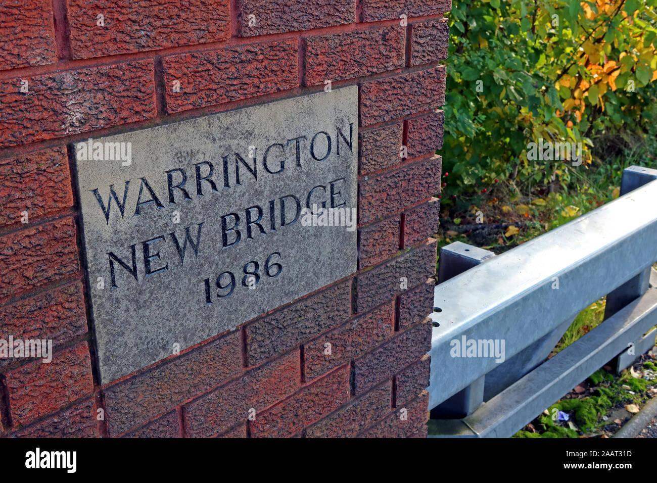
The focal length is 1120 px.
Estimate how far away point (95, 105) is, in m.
1.293
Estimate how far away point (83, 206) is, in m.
1.309
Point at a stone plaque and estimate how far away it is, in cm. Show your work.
Position in the image: (215, 223)
Edges: (91, 301), (357, 128)
Size in pixels = √((357 − 91)² + (301 − 128)²) = 317 px
Physical size ≈ 41.2 cm
Distance from the camera = focal length × physical size / size in pixels = 1120 × 41.2 / 317 = 145.6 cm
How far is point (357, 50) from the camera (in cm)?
156.8
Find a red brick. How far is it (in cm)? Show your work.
Position in the image: (171, 383)
Edges: (107, 417), (241, 347)
Size in pixels = √((241 − 107)² + (417 − 347)²) = 151 px
Physical size ≈ 19.9 cm
Distance from the camera = focal length × physical size / size in pixels = 1120 × 19.9 / 151 = 147.6 cm
